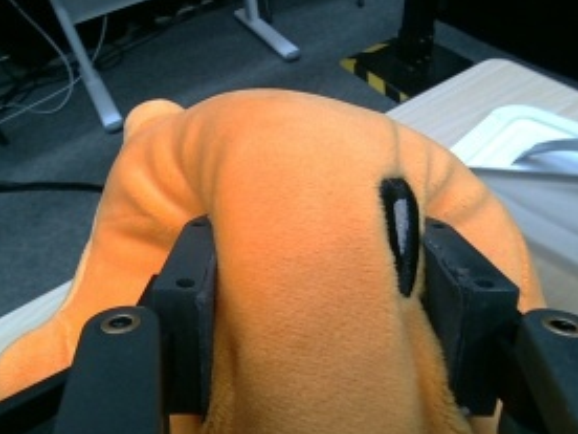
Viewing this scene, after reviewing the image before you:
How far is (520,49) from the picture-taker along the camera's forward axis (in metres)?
1.259

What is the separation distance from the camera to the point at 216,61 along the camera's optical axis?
1.900m

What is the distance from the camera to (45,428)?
60mm

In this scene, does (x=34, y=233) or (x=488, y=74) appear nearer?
(x=488, y=74)

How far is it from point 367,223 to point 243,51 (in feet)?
6.551

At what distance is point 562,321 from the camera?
6.8 centimetres

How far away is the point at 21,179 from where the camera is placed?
1518 mm

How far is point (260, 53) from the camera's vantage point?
1908 millimetres

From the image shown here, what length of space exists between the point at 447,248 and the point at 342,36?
6.594 feet

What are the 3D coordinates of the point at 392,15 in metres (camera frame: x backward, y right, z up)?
(-2.011, 0.450, 0.877)

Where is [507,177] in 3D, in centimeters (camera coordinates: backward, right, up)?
(-28.5, 13.5, 2.5)

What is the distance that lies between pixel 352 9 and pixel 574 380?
2252 millimetres

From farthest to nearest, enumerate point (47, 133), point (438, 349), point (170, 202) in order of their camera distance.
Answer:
point (47, 133) > point (170, 202) > point (438, 349)

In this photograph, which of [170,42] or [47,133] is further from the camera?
[170,42]

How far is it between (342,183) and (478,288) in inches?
1.17

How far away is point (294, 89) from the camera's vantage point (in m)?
1.716

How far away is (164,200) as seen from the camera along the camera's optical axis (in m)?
0.111

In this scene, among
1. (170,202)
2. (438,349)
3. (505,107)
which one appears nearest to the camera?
(438,349)

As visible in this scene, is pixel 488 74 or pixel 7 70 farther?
pixel 7 70

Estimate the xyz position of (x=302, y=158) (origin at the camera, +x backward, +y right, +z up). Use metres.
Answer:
(-0.088, 0.003, 0.011)

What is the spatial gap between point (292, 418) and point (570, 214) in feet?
1.423

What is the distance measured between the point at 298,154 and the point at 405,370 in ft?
0.143

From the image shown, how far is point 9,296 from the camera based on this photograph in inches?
46.93
